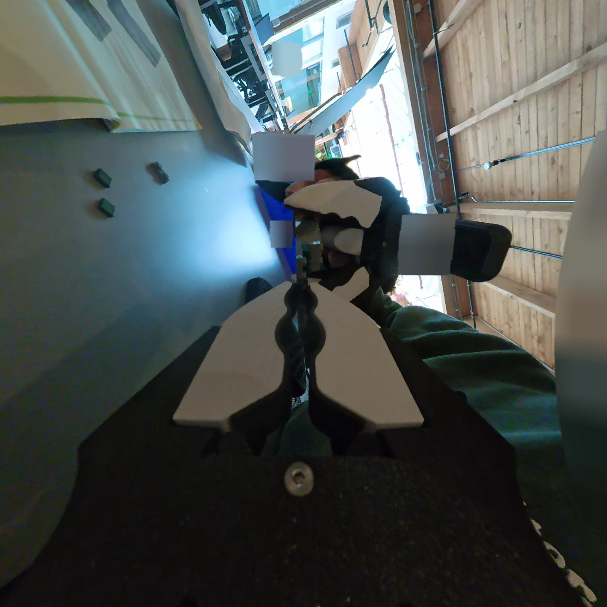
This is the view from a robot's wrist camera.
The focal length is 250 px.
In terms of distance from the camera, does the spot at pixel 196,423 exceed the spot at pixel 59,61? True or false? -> False.
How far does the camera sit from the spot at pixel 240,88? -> Approximately 3.745 m.
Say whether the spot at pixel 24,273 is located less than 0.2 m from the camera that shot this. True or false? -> True.
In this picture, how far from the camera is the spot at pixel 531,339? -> Approximately 4.010 m.
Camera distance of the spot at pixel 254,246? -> Approximately 0.422 m.
